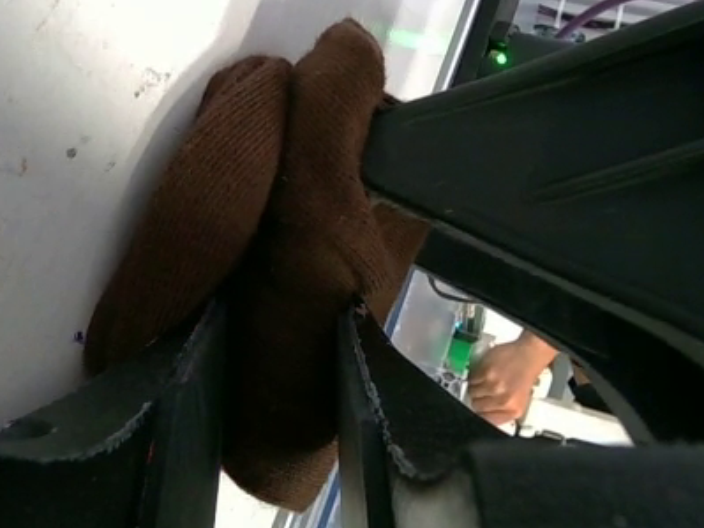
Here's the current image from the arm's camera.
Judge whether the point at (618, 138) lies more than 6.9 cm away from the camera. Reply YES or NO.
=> YES
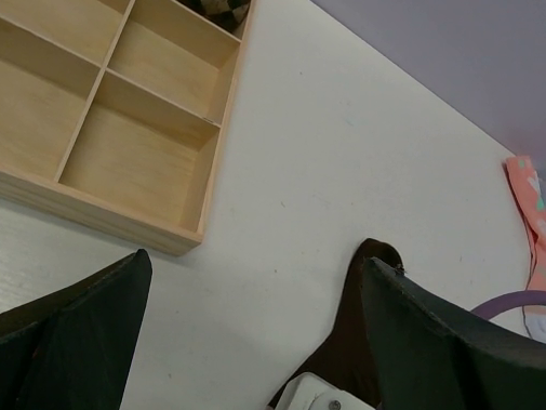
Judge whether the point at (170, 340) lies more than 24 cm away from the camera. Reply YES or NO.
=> YES
